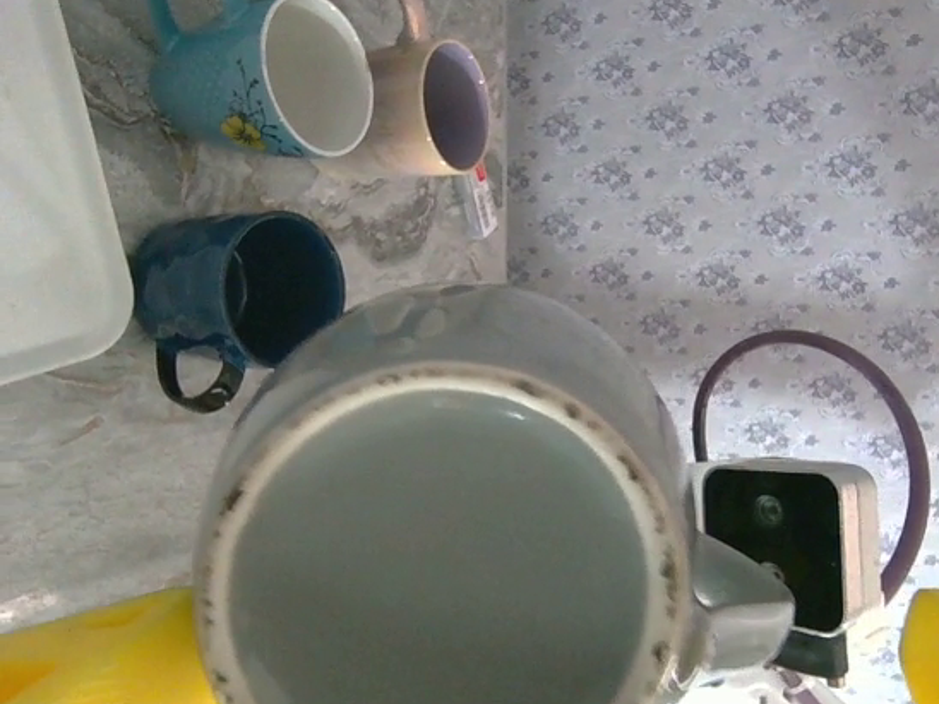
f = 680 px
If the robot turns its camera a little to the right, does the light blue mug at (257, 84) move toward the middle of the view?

no

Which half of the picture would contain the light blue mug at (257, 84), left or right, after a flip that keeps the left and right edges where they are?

left

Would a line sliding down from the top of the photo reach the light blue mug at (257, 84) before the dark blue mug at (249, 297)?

yes

